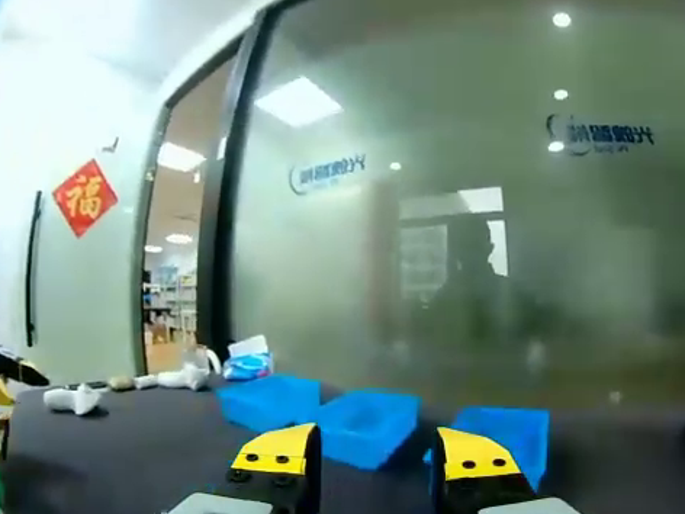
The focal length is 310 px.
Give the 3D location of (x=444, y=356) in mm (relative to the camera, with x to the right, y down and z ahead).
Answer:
(198, 193, 554)

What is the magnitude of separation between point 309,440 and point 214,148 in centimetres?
117.0

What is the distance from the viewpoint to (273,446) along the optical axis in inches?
3.22

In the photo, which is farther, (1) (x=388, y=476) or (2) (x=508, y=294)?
(2) (x=508, y=294)

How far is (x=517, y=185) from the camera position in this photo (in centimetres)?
50.3

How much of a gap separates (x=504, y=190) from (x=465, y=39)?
42.8cm

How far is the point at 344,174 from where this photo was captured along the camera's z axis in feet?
2.428

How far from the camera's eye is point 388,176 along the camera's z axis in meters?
0.668

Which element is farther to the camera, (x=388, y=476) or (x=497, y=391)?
(x=497, y=391)

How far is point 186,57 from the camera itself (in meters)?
1.590

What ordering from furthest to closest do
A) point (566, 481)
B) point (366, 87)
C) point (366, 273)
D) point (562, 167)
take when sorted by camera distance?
point (366, 87)
point (366, 273)
point (562, 167)
point (566, 481)

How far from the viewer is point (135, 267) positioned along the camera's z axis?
1.524 m

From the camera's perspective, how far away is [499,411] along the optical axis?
340 millimetres

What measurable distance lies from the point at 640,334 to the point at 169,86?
8.429 ft

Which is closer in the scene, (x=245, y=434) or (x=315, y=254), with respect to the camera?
(x=245, y=434)

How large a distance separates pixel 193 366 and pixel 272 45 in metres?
1.218

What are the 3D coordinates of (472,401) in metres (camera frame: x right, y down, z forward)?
(0.246, 0.277, 0.508)

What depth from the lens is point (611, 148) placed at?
1.281 ft

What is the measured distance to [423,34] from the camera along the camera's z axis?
0.656 m

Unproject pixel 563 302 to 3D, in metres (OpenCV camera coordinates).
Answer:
(0.385, 0.073, 0.433)

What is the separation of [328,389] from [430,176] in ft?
1.734

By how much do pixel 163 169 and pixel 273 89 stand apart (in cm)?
106.8

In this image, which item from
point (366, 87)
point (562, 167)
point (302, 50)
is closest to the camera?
point (562, 167)
